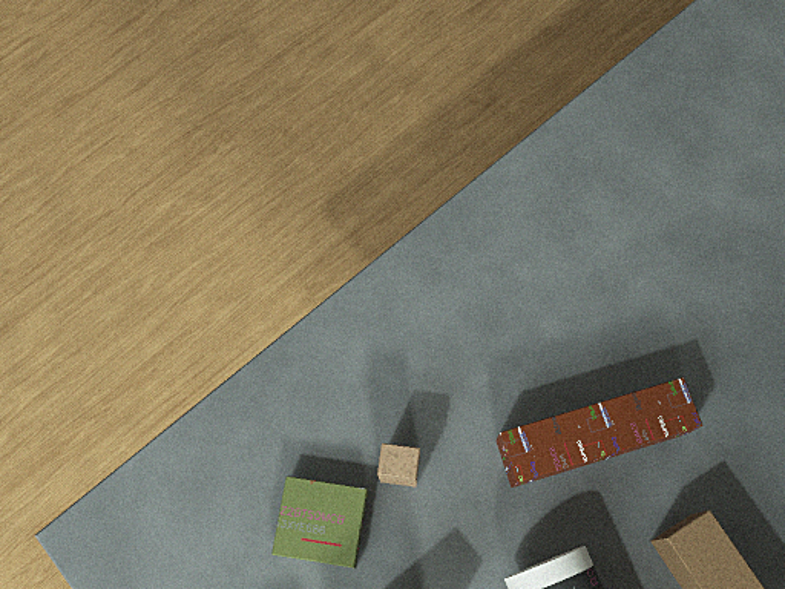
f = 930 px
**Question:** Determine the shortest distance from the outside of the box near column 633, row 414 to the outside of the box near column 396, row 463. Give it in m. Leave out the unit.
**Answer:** 0.064

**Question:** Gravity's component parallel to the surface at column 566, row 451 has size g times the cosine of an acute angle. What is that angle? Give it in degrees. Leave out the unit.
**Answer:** 90

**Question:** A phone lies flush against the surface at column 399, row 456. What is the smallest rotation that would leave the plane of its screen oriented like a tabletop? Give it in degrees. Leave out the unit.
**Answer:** 0

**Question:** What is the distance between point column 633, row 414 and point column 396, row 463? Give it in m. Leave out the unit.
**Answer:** 0.188

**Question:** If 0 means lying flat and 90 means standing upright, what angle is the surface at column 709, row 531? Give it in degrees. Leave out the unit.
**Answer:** 0

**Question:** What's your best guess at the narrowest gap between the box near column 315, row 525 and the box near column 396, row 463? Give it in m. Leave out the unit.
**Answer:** 0.012

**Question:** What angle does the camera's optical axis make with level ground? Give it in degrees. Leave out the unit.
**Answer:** 73

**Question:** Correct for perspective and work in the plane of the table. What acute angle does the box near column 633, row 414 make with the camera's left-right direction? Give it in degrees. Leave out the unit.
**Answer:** 16

